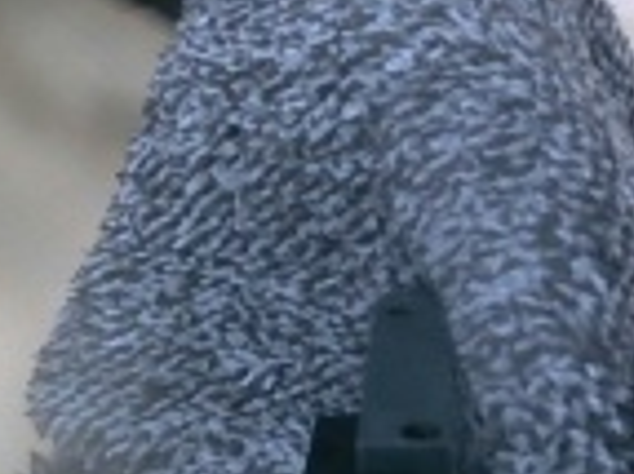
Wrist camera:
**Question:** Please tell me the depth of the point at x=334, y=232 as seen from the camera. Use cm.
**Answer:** 9.8 cm

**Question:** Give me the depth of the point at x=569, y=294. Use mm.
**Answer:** 81 mm

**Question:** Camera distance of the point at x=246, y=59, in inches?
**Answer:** 4.1 in

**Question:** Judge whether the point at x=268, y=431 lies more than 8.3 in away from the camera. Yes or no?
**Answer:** no

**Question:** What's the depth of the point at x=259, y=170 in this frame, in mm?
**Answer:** 101 mm

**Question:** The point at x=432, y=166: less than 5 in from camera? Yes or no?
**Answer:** yes

